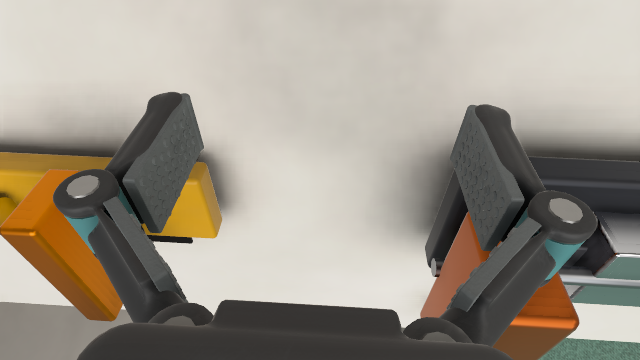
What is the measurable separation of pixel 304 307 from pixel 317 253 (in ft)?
0.752

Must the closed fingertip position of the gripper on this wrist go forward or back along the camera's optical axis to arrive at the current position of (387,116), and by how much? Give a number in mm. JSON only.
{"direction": "forward", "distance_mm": 58}

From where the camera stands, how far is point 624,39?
15.7 cm

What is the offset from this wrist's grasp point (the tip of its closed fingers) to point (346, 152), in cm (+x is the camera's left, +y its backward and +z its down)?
(-1.3, -7.8, 0.4)

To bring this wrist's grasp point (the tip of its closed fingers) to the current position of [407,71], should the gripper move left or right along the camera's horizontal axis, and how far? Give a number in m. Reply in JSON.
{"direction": "right", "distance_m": 0.040}

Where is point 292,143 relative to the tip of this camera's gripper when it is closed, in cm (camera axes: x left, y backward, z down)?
(1.8, -7.5, -0.1)

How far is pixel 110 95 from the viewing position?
19.4 cm

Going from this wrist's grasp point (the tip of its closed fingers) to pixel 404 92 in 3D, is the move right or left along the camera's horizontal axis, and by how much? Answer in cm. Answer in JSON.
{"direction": "right", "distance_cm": 4.0}

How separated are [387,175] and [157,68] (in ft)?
0.461

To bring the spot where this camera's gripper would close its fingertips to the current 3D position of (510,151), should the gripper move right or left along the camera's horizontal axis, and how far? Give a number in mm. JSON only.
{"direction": "right", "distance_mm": 53}

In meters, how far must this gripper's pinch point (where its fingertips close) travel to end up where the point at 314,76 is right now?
0.054

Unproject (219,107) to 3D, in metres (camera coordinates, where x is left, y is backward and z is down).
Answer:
(0.054, -0.196, -0.039)

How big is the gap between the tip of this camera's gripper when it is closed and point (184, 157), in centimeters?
5.2

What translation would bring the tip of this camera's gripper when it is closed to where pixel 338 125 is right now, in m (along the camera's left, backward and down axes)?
(-0.008, -0.064, -0.010)

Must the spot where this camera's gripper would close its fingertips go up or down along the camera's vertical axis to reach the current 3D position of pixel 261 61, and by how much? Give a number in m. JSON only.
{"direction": "up", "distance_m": 0.037}

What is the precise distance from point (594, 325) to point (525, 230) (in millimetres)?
363

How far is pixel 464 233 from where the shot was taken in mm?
158

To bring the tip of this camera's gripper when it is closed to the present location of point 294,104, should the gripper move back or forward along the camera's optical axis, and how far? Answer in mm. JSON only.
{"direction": "forward", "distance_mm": 56}

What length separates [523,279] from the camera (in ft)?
0.276

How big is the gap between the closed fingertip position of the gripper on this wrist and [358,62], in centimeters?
5.4
